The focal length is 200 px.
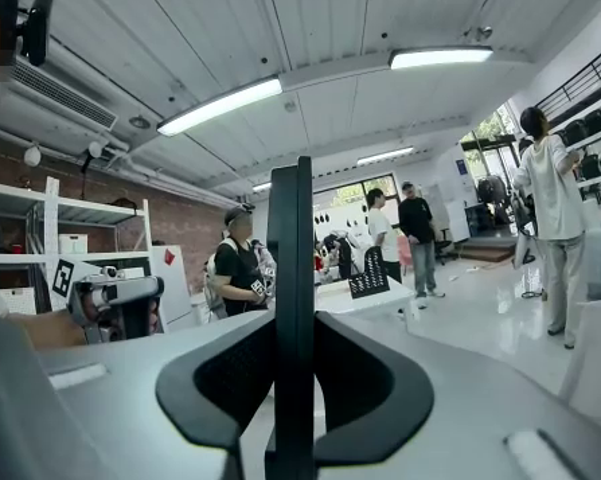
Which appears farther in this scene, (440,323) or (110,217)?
(440,323)

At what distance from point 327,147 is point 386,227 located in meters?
2.04

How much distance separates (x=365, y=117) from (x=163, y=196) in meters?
3.57

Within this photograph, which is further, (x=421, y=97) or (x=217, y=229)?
(x=217, y=229)

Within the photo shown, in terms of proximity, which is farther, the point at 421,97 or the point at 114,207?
the point at 421,97

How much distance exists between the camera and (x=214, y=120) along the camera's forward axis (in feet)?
6.91

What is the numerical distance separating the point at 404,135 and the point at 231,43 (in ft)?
10.91

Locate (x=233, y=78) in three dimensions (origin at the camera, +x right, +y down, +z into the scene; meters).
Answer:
(-0.662, -1.548, 1.545)

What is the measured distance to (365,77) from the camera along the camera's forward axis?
1842 millimetres

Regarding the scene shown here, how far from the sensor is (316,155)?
3.49 meters

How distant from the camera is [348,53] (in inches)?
57.11

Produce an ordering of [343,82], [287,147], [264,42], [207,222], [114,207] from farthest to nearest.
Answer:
[207,222] > [287,147] > [343,82] > [114,207] > [264,42]

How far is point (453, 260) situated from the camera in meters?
4.00

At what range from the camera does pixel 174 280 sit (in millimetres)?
2149

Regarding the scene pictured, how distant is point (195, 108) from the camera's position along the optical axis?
1.37 metres

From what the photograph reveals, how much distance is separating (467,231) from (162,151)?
670.3cm

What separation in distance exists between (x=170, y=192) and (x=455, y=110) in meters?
5.45

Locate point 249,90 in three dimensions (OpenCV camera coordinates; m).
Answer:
(-0.416, -1.188, 1.340)

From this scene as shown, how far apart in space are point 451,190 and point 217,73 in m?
5.64

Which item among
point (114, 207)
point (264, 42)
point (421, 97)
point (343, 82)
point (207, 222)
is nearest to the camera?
point (264, 42)

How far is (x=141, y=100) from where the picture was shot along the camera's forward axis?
141.1cm

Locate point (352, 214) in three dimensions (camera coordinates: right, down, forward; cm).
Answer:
(127.9, -61.1, 480.7)

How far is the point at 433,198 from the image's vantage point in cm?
458.3
